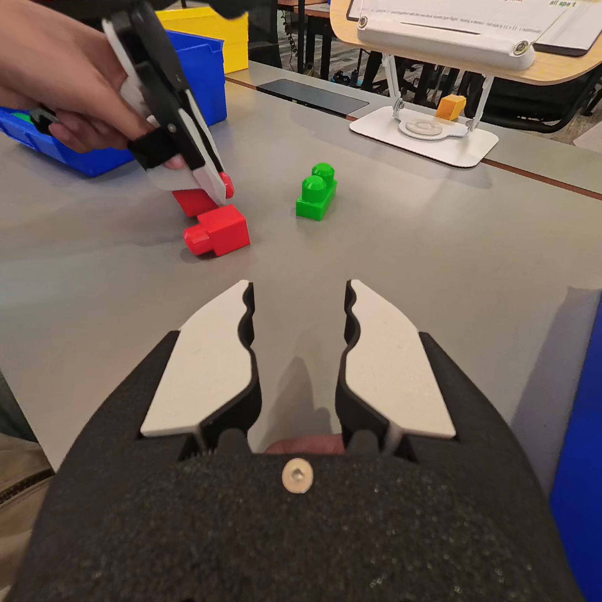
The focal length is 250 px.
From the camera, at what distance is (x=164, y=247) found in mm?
263

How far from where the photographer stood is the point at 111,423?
0.062 metres

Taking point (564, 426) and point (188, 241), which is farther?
point (188, 241)

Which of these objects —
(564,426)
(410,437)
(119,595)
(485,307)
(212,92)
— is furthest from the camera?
(212,92)

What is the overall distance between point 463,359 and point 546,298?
0.119m

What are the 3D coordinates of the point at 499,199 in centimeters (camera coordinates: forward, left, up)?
(33.3, -26.2, 13.3)

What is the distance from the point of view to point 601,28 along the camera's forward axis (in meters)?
0.242

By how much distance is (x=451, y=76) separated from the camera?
1.902 metres

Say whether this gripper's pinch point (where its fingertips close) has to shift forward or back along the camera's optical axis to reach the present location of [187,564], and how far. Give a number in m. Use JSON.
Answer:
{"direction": "back", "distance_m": 0.105}

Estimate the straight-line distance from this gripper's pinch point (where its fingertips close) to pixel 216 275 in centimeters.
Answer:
12.8

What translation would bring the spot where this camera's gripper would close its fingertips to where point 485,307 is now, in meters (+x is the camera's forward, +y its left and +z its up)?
(0.083, -0.166, -0.016)

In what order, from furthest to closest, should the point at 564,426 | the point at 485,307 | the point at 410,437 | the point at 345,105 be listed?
the point at 345,105 → the point at 485,307 → the point at 564,426 → the point at 410,437

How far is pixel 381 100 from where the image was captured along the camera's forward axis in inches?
21.93

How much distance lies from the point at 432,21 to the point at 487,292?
0.335 meters

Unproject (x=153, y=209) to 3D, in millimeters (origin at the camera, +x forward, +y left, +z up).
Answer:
(301, 175, 108)

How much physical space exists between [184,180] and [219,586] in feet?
0.899

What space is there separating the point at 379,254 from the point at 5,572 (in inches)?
13.94

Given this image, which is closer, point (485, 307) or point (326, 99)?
point (485, 307)

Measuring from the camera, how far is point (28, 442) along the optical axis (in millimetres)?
226

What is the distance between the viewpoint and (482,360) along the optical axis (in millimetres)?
197

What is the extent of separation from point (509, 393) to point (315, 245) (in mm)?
205

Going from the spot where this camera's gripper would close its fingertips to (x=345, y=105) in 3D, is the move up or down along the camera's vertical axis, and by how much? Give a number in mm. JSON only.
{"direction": "up", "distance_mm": 405}

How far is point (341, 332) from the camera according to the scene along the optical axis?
209mm

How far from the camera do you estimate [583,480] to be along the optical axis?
0.132m

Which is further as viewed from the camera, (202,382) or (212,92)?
(212,92)

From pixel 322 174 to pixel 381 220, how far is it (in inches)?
3.43

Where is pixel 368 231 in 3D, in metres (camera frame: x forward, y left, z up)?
(0.287, -0.077, 0.079)
